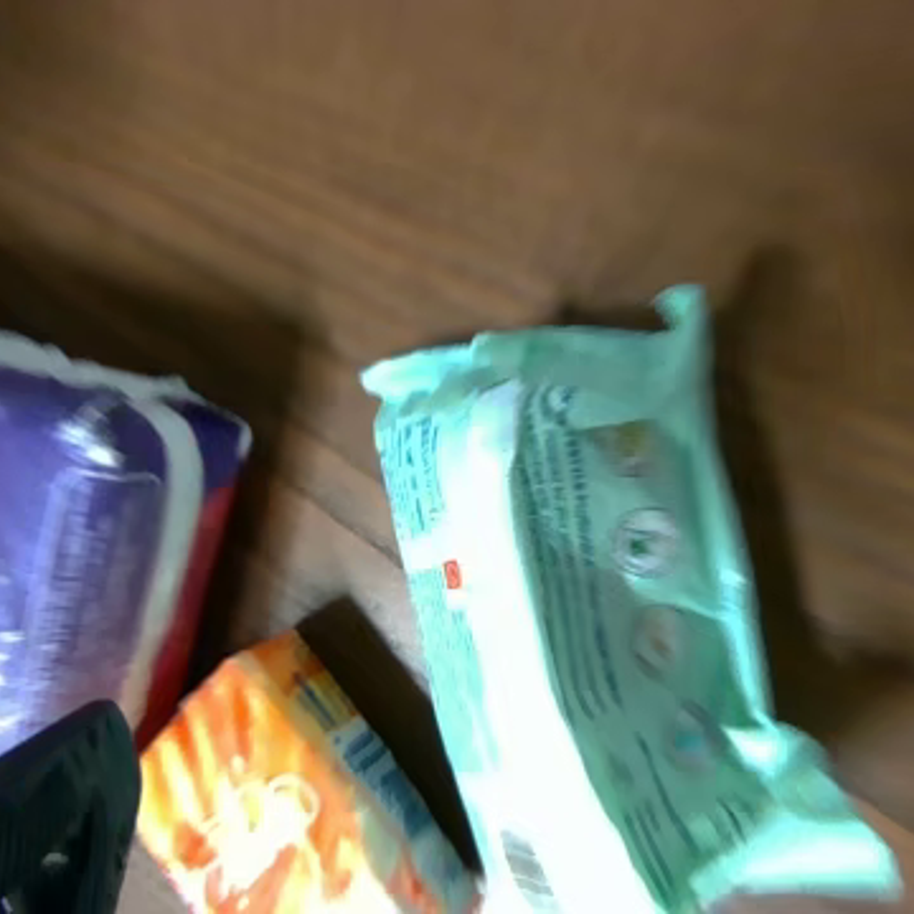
Q1. Suppose a robot must pull the orange box at (285, 826), not push it, so it lines up with the image centre. Which side of the orange box at (285, 826) should the gripper hold, left or right?
A1. right

Q2. Would the orange box at (285, 826) mostly fit inside a crop of the image's left half?
A2. yes

